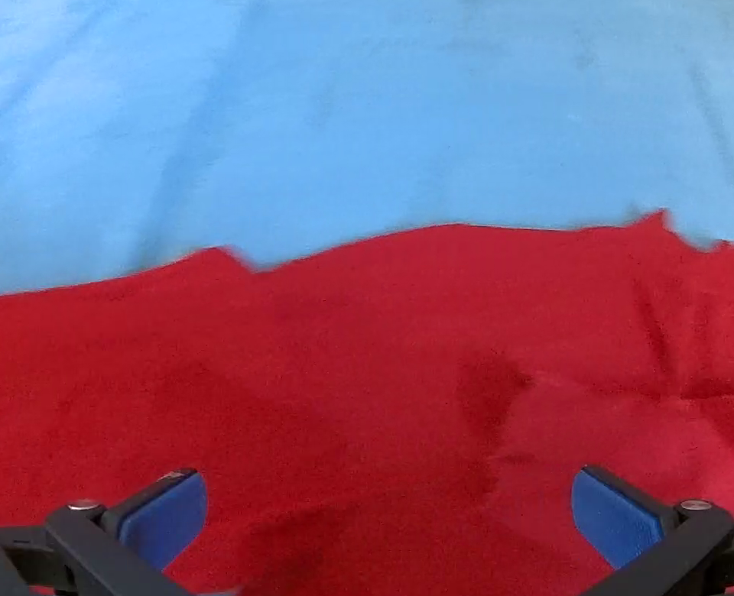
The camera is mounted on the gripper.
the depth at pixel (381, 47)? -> Roughly 0.364 m from the viewpoint.
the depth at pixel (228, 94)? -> Roughly 0.316 m from the viewpoint.
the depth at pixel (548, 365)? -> Roughly 0.246 m from the viewpoint.
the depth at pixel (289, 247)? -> Roughly 0.265 m from the viewpoint.
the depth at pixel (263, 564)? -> Roughly 0.186 m from the viewpoint.
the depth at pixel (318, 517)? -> Roughly 0.198 m from the viewpoint.
